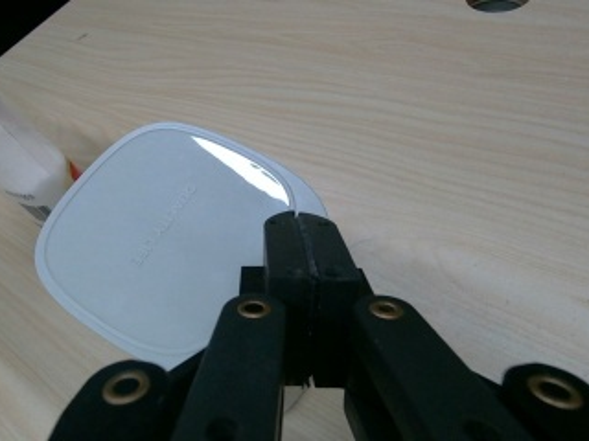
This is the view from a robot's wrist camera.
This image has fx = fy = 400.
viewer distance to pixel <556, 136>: 26cm.
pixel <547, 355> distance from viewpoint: 20cm.
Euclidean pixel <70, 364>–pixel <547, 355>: 26cm.
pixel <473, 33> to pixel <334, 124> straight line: 14cm.
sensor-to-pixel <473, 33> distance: 33cm.
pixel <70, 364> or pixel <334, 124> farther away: Pixel <334, 124>.
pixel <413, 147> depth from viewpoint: 28cm.
